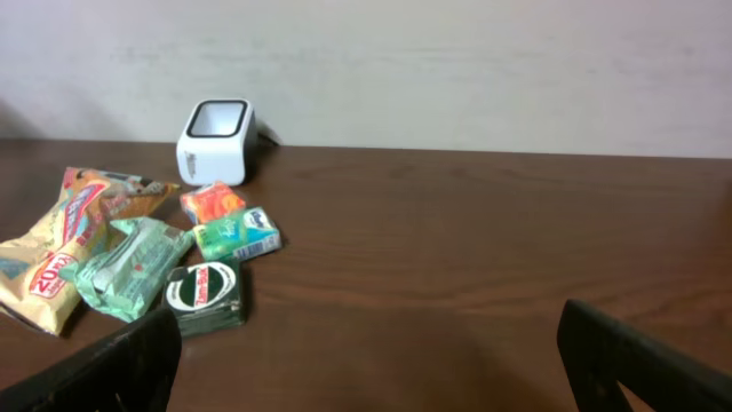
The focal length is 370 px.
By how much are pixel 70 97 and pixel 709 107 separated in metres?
0.99

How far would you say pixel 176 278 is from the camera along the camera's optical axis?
1.028 ft

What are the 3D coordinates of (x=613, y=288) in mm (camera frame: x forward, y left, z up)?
(330, -226, -76)

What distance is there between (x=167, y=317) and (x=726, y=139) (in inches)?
30.33

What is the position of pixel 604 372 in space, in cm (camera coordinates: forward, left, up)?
(7.8, -5.1, -3.6)

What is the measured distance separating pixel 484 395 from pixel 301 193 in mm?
318

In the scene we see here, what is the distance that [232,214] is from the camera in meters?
0.39

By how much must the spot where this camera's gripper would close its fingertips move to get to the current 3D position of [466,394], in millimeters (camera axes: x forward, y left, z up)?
(155, -70, -94)

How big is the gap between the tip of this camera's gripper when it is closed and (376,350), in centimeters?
20.0

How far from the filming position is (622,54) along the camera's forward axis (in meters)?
0.51

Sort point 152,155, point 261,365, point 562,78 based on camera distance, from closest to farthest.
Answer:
point 261,365 < point 562,78 < point 152,155

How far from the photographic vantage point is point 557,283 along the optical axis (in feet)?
1.11

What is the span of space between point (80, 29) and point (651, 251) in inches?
31.55

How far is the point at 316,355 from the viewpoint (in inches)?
10.88

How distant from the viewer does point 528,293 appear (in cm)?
32.8

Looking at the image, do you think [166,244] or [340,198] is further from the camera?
[340,198]

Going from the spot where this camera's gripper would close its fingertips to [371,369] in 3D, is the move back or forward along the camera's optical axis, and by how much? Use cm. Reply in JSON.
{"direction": "forward", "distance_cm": 17.2}

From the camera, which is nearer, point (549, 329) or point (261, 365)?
point (261, 365)

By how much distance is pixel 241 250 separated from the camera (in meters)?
0.35

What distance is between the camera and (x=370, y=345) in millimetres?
284

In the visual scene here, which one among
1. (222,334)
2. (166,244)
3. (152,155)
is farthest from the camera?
(152,155)

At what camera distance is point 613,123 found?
55.9 cm

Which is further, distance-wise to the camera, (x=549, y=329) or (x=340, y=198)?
(x=340, y=198)

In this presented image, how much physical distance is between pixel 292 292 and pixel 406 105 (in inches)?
13.99

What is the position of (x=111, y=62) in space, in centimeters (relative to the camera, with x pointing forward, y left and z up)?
(57.3, 39.1, 22.1)

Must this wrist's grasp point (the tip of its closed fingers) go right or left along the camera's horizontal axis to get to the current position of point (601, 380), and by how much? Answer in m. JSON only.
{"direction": "right", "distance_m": 0.053}

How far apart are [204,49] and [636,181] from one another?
0.65 metres
